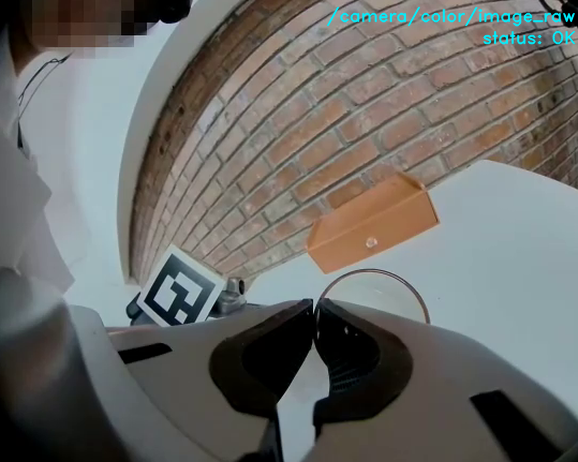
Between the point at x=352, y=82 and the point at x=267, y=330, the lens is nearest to the point at x=267, y=330.
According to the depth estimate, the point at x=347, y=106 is 280 mm from the camera.
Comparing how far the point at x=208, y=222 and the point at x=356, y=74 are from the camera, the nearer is the point at x=356, y=74.
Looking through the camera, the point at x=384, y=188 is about 305 mm away.
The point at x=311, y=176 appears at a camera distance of 388 mm.
